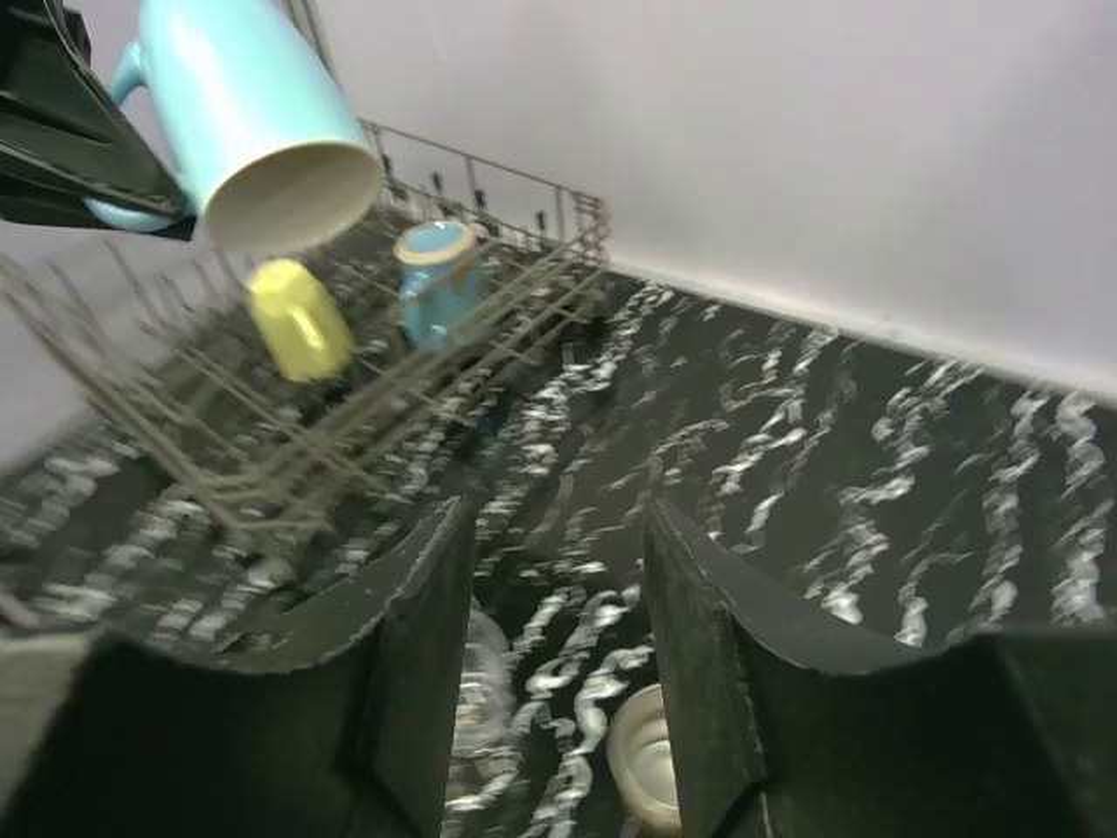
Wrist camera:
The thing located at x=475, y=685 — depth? 54 centimeters
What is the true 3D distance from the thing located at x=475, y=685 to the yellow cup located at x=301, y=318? 40 centimeters
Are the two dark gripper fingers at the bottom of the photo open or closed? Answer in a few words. They are open
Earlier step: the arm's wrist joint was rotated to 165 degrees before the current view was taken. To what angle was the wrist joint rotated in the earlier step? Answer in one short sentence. The wrist joint was rotated to 165 degrees.
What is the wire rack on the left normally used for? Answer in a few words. Drying dishes
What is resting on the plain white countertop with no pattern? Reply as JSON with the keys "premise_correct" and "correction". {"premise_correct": false, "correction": "The countertop is not plain white; it is dark with wavy white streaks."}
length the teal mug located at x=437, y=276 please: 14 centimeters
